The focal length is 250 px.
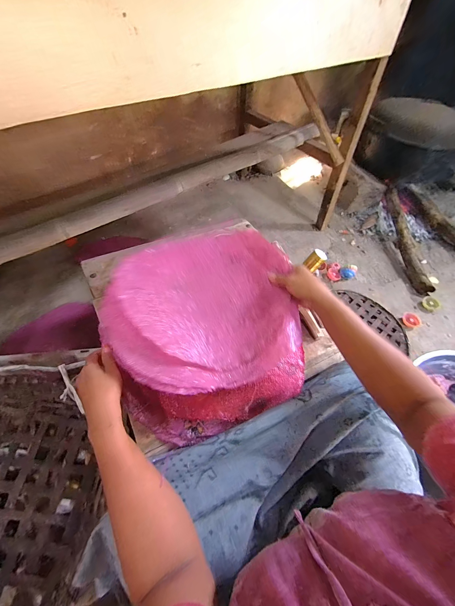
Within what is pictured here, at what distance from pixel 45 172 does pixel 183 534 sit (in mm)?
1290

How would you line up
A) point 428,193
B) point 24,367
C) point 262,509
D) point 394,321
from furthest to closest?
point 428,193, point 394,321, point 24,367, point 262,509

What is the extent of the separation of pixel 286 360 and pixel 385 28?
971 millimetres

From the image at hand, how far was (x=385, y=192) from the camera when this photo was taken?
134.9 cm

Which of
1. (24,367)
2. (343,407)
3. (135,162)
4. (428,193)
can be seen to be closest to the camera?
(343,407)

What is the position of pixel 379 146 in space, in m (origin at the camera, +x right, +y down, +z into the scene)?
(0.792, -0.815, 1.289)

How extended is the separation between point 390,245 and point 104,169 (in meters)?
1.45

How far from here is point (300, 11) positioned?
527mm

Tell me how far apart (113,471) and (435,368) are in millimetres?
948

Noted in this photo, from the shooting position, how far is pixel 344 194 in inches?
53.98

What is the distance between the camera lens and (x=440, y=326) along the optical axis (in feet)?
3.25

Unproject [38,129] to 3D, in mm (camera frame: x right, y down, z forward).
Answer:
(-711, -655, 931)

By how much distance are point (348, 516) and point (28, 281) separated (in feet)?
4.07

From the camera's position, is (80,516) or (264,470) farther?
(80,516)

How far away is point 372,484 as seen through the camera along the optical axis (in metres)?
0.42

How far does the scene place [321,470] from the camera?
44.0 centimetres

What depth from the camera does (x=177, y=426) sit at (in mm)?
447

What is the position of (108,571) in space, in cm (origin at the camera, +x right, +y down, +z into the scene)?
(-17.7, 40.1, 36.9)

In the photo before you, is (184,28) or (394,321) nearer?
(184,28)

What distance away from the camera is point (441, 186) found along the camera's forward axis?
1.38m

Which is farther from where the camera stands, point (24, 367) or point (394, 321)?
point (394, 321)

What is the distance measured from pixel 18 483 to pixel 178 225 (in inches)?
45.63

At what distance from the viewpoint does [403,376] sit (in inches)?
15.15
